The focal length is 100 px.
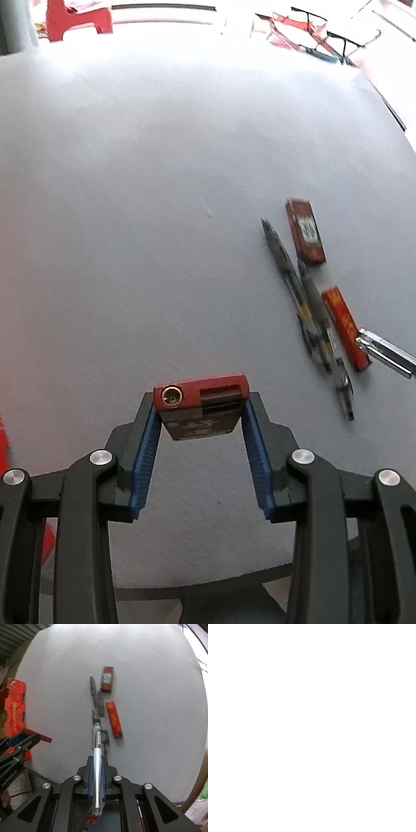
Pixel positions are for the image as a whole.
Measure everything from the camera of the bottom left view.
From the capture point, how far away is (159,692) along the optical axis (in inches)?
7.47

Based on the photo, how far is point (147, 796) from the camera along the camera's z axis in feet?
0.167

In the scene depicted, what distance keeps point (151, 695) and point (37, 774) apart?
39.6cm

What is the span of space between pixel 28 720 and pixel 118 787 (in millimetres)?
324

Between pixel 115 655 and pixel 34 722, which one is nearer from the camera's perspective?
pixel 115 655

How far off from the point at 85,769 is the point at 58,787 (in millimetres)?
32

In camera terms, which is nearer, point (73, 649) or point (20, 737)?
point (20, 737)

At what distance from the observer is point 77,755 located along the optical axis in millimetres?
221

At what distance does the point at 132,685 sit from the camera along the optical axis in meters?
0.200

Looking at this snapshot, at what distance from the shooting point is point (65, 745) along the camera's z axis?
0.741 feet

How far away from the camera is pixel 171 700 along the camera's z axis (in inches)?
7.28

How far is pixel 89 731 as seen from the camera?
0.707 feet

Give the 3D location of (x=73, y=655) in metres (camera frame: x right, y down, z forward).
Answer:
(-0.084, -0.215, 0.224)

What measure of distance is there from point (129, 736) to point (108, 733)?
0.045 meters

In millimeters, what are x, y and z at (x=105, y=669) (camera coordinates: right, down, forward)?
(6, -134, 198)

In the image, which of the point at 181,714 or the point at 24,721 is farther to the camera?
the point at 24,721

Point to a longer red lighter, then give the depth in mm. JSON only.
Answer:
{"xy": [114, 720], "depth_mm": 193}

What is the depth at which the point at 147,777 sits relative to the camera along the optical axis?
19.4cm

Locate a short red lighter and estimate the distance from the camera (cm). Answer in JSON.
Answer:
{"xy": [108, 679], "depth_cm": 19.8}
